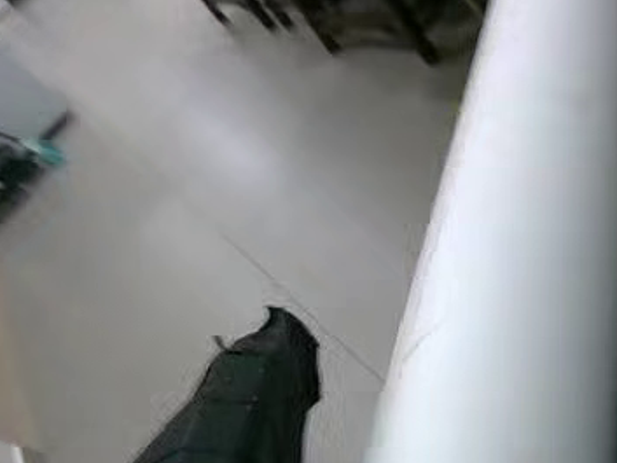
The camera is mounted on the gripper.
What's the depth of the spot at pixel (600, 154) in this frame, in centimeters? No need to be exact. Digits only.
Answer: 10
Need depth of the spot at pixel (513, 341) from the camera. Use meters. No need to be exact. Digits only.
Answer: 0.08
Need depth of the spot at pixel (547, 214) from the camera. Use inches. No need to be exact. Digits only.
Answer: 4
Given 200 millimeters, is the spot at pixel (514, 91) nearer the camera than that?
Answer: Yes.
